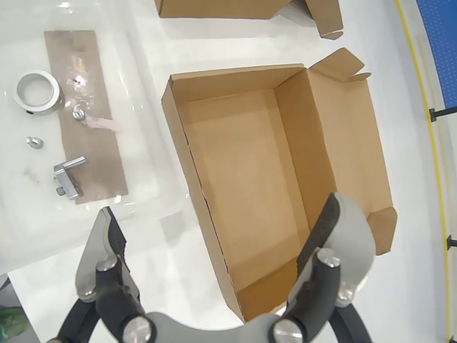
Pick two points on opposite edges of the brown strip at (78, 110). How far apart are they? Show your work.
Real size ≈ 21.8 cm
Opposite edges: (62, 30), (97, 200)
Apparent size = sqrt((97 - 62)^2 + (200 - 30)^2) = 174 px
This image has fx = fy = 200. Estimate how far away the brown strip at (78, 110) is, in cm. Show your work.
Distance from the camera = focal length * real size / apparent size = 200 * 21.8 / 174 = 25.1 cm
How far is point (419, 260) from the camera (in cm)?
198.3
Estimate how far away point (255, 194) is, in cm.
34.2
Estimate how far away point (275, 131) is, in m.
0.357
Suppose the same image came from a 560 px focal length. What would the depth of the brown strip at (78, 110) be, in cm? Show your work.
Distance from the camera = focal length * real size / apparent size = 560 * 21.8 / 174 = 70.2 cm
